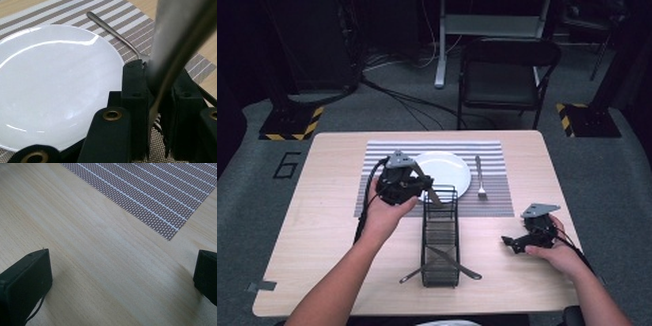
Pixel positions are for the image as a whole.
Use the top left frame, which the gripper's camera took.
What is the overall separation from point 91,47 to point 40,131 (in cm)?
14.2

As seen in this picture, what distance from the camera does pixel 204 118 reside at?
6.9 centimetres

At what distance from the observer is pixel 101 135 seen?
0.064 m

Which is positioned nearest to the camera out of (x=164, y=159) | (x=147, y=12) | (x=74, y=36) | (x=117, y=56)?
(x=164, y=159)

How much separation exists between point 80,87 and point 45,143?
8.4 cm

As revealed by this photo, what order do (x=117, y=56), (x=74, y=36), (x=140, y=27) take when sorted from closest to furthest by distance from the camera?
(x=117, y=56)
(x=74, y=36)
(x=140, y=27)

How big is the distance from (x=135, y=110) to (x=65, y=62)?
273 mm

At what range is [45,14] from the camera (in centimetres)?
40.7

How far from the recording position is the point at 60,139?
269 mm

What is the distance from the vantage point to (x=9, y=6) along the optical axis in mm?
415

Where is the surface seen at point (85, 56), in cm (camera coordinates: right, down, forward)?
(-3.3, -3.7, 34.5)

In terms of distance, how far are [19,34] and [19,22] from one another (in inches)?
2.06

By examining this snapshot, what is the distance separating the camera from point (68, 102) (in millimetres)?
303

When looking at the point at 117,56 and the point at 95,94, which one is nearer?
the point at 95,94

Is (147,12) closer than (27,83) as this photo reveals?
No

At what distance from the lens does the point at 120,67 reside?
1.066ft

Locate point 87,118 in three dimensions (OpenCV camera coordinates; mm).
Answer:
(-25, 45, 287)

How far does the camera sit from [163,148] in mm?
272

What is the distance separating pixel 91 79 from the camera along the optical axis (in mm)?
323

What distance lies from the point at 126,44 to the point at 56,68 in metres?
0.114

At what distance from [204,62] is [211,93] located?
0.197 feet

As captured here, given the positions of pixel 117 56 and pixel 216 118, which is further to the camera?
pixel 117 56

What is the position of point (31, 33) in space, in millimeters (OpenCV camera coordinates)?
(-114, -72, 354)
